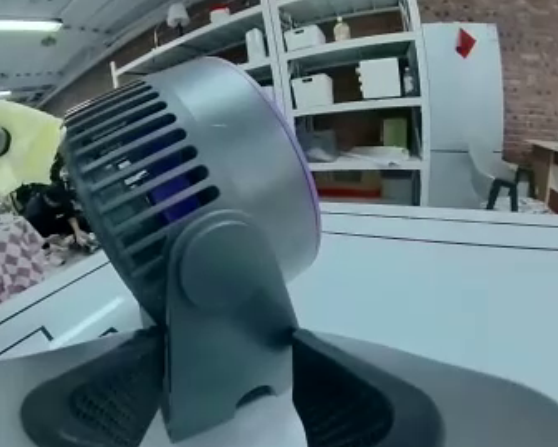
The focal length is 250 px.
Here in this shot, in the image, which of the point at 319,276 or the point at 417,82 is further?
the point at 417,82

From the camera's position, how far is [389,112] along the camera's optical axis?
6.794 ft

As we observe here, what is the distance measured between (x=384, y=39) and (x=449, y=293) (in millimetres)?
1819

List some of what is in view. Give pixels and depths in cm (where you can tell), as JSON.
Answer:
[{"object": "cloth", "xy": [24, 145], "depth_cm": 13.0}, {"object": "fan", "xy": [191, 198]}]

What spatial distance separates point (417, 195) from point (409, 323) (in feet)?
6.803

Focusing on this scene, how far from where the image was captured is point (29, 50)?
216.5 centimetres

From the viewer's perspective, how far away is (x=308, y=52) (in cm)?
159.1

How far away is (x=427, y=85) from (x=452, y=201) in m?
0.810

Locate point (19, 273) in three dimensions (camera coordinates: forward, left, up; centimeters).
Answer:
(99.6, 151.8, -33.2)

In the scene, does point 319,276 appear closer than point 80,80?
Yes

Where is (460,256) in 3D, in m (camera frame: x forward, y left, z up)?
(0.263, -0.207, -0.039)

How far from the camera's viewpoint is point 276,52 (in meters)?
1.647

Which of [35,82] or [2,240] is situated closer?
[2,240]

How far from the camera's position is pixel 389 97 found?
1579 millimetres

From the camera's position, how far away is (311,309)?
21.7cm

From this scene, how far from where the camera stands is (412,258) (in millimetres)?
275

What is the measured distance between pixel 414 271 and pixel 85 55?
17.602 ft

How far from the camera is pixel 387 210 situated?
0.401 m
